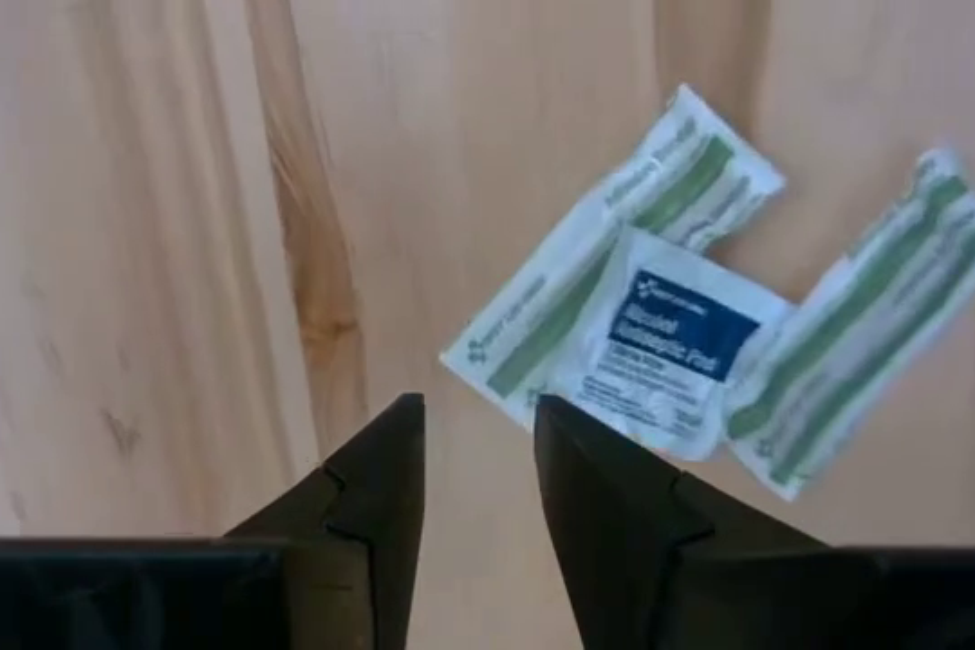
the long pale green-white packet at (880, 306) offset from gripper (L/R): 4 inches right
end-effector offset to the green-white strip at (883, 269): 4 inches right, 1 inch up, 2 inches forward
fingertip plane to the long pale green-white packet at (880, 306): 2 inches
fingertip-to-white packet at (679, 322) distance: 3 inches
